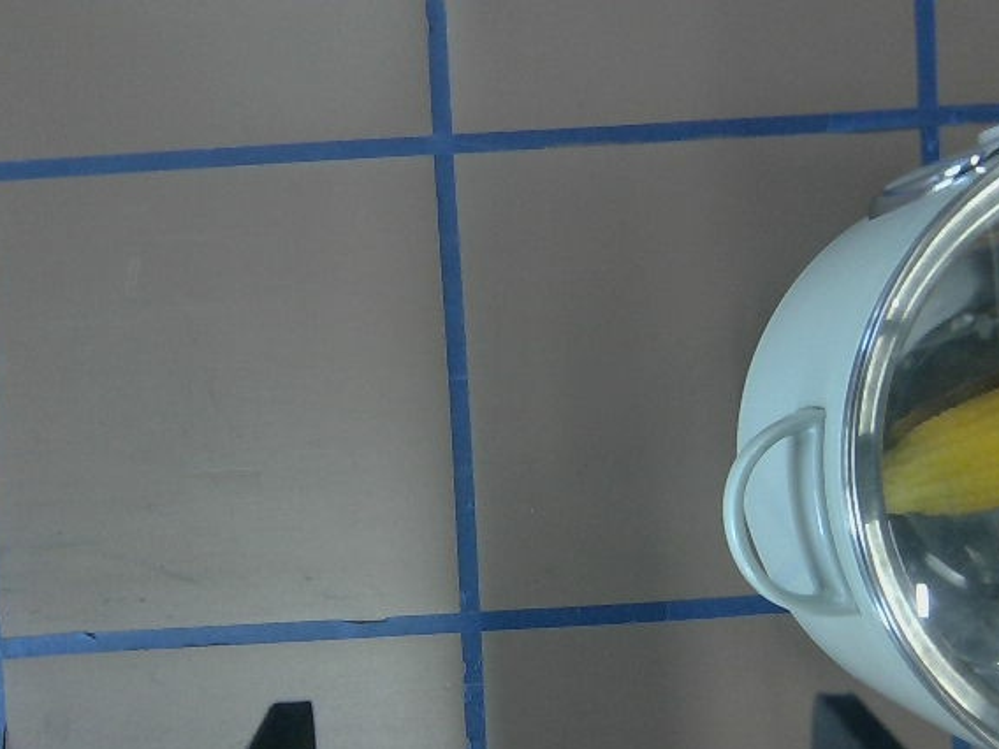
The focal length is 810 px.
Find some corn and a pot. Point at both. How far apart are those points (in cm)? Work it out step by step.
Corn: at (978, 456), depth ~ 31.9 cm
Pot: at (823, 523), depth ~ 27.3 cm
Offset in the image plane ~ 8.2 cm
Depth offset = 31.9 - 27.3 = 4.6 cm
Distance = sqrt(offset in the image plane**2 + depth offset**2) = sqrt(8.2**2 + 4.6**2) = 9.4 cm
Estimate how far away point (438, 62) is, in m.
0.41
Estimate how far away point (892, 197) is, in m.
0.33
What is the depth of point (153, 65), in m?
0.41
